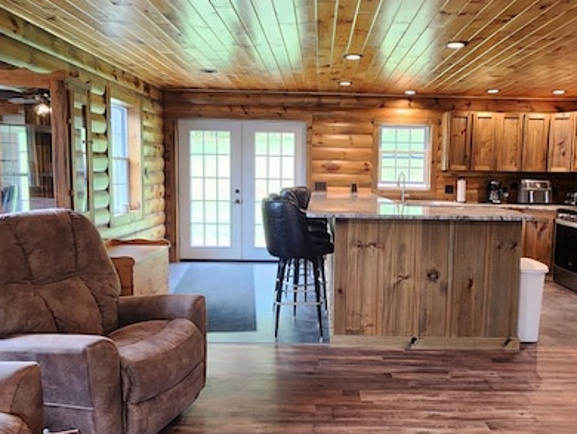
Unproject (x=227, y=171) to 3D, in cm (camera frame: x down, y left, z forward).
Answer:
(-62, 81, 691)

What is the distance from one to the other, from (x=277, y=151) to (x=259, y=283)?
6.71 ft

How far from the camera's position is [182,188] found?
6.95 m

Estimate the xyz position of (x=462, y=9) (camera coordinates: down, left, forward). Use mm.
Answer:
(-1282, -1080, 3011)

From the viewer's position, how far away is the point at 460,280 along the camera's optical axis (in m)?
3.45

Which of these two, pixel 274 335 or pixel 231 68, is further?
pixel 231 68

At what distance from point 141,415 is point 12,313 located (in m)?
0.73

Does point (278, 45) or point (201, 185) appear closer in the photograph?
point (278, 45)

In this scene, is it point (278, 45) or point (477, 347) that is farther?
point (278, 45)

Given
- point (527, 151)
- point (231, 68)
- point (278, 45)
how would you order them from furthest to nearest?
point (527, 151), point (231, 68), point (278, 45)

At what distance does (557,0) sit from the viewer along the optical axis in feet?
9.16

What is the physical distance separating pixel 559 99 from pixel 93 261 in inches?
247

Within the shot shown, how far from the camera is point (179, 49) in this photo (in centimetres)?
444

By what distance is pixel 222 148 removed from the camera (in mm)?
6888

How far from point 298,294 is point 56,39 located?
10.0ft

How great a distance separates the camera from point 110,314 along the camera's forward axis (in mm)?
2707

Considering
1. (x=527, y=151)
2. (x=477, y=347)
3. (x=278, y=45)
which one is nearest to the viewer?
(x=477, y=347)

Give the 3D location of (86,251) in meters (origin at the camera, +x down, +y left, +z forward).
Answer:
(0.18, 1.06, 2.75)

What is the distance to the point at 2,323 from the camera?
229cm

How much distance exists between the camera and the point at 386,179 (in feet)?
22.5

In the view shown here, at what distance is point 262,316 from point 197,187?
3056 millimetres

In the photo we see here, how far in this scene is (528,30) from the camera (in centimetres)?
341

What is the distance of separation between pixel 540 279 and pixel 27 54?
161 inches
